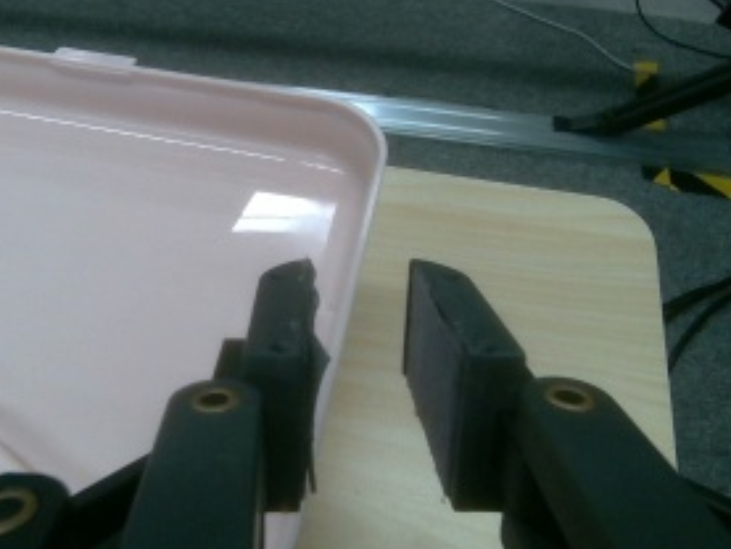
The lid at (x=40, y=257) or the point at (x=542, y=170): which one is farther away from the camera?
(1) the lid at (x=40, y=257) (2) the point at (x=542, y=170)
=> 2
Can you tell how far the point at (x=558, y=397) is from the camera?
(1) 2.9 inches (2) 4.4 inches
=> 1
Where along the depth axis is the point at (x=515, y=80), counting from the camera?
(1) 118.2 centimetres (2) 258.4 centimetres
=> 1
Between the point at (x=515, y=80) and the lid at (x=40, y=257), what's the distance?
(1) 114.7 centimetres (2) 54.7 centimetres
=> 1
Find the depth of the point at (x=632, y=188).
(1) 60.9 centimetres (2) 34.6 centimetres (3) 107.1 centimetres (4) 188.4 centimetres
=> 3
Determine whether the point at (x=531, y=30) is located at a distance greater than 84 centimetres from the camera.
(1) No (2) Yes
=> 2
